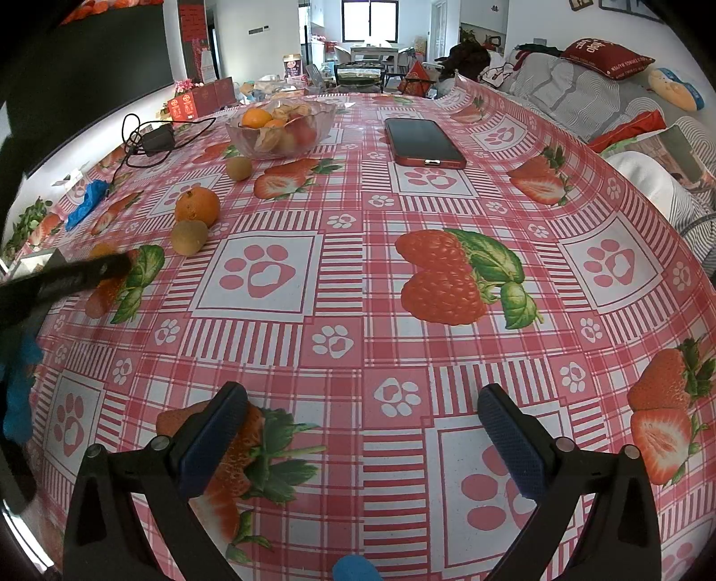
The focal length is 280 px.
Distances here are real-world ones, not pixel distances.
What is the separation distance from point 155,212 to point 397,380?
282mm

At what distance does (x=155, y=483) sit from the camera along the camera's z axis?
0.043 meters

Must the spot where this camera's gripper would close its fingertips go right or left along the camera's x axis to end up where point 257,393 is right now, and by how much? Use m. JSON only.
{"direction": "left", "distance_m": 0.048}

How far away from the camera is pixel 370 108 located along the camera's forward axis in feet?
1.316

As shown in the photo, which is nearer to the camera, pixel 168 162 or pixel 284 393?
pixel 284 393

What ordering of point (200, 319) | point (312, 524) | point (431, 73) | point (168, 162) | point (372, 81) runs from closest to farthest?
point (312, 524) < point (200, 319) < point (168, 162) < point (372, 81) < point (431, 73)

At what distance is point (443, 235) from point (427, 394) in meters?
0.110

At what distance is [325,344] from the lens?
0.129 meters

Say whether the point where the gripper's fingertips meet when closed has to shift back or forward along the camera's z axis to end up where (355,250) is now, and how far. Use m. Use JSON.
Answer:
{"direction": "forward", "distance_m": 0.038}

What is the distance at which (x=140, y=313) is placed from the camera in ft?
0.457

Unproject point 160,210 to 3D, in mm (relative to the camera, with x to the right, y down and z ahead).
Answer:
(-206, -97, 217)

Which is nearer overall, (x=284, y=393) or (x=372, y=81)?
(x=284, y=393)

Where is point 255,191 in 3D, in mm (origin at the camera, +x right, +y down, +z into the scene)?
(-94, -101, 218)

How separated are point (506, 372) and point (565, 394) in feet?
0.124

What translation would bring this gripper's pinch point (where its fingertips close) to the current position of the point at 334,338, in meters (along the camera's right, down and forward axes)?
(-0.014, -0.020, 0.002)

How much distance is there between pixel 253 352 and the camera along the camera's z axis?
12.5 centimetres

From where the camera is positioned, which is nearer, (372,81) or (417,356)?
(417,356)

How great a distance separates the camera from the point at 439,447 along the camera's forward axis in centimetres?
9.9

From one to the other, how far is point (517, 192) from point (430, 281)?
0.528 ft

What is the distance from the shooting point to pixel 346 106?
16.48 inches

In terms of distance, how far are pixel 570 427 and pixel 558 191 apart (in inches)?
8.59

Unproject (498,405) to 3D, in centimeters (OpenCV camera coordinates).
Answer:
(5.0, 3.7, 8.7)

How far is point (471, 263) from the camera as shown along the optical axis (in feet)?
0.527

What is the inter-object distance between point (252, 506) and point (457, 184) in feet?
0.890

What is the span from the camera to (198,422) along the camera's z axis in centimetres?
7.2

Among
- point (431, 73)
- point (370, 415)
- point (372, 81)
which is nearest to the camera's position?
point (370, 415)

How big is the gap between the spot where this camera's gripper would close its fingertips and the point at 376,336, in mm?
23
